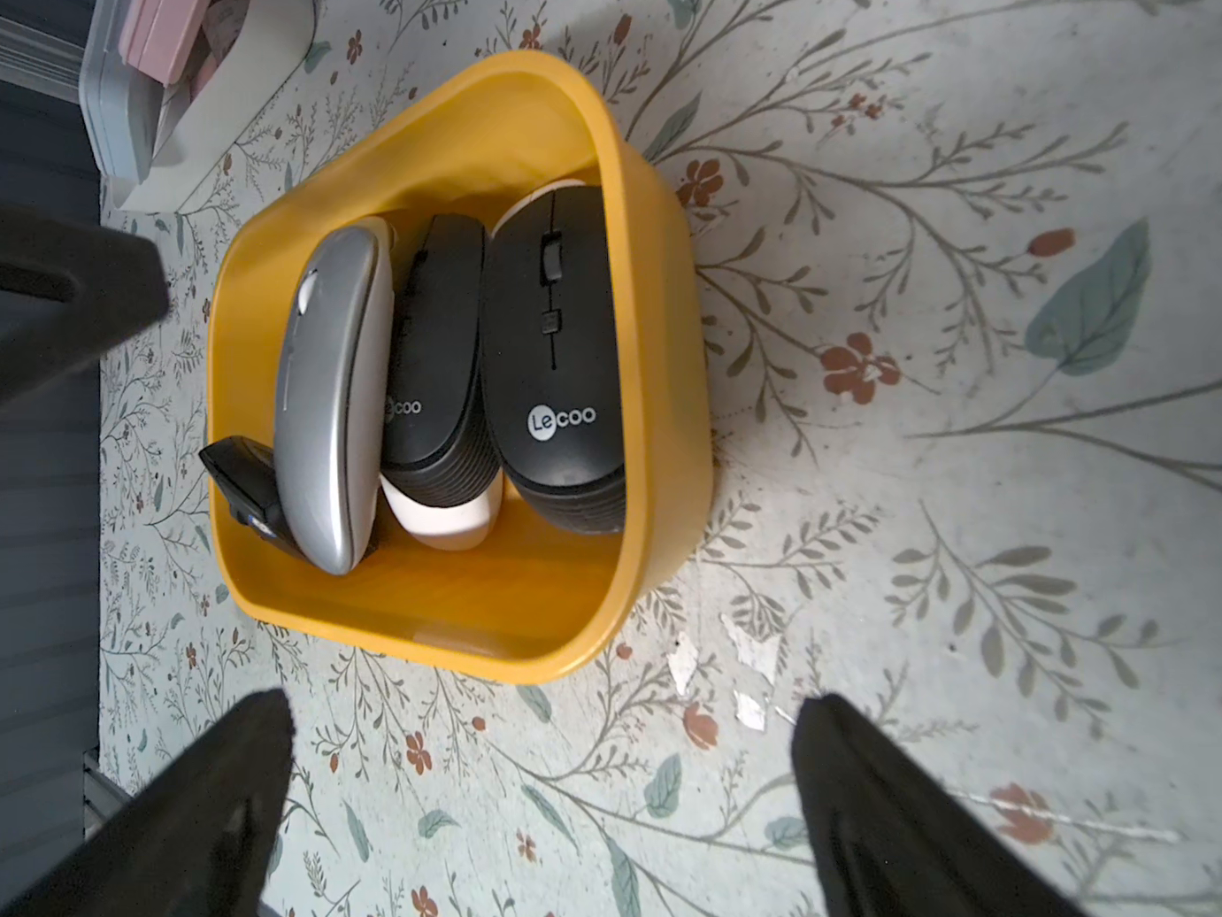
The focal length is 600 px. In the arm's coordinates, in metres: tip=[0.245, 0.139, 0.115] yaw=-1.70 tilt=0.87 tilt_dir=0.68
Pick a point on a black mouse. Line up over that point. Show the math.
Black mouse: pixel (548, 312)
Spot straight below the gripper: (790, 594)
Gap right in the picture ≈ -0.048 m
Gap up in the picture ≈ 0.076 m
Picture right, in the arm's axes = (cos(yaw), sin(yaw)) = (cos(-1.70), sin(-1.70)) = (-0.129, -0.992)
Picture up, in the arm's axes = (-sin(yaw), cos(yaw)) = (0.992, -0.129)
Move = gap right × picture right + gap up × picture up = -0.048 × (-0.129, -0.992) + 0.076 × (0.992, -0.129) = (0.082, 0.038) m
Target = tip + move = (0.245, 0.139) + (0.082, 0.038) = (0.327, 0.177) m
Distance to move = √(0.082² + 0.038²) = 0.090 m
Lined up already (within 0.02 m)? 0.090 ≥ 0.02, so no
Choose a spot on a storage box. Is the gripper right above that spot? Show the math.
Storage box: pixel (506, 611)
Spot straight below the gripper: (790, 594)
Gap right in the picture ≈ -0.083 m
Gap up in the picture ≈ -0.012 m
Picture right, in the arm's axes = (cos(yaw), sin(yaw)) = (cos(-1.70), sin(-1.70)) = (-0.129, -0.992)
Picture up, in the arm's axes = (-sin(yaw), cos(yaw)) = (0.992, -0.129)
Move = gap right × picture right + gap up × picture up = -0.083 × (-0.129, -0.992) + (-0.012) × (0.992, -0.129) = (-0.001, 0.084) m
Target = tip + move = (0.245, 0.139) + (-0.001, 0.084) = (0.244, 0.223) m
Distance to move = √((-0.001)² + 0.084²) = 0.084 m
Lined up (within 0.02 m)? 0.084 ≥ 0.02, so no
